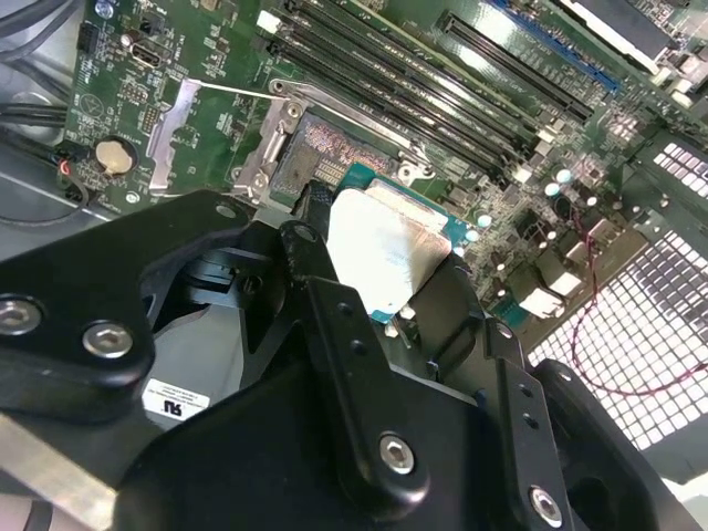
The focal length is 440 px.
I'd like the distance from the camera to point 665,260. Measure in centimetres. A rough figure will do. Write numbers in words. Twenty-two centimetres.
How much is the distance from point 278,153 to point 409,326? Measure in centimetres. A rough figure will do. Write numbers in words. Sixteen centimetres.
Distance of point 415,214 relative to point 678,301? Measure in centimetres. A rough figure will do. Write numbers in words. Sixteen centimetres.
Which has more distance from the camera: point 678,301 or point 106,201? Point 106,201.
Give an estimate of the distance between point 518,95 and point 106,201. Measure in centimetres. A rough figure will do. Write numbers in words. Twenty-five centimetres.
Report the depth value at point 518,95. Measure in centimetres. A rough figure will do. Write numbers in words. Twenty-three centimetres.
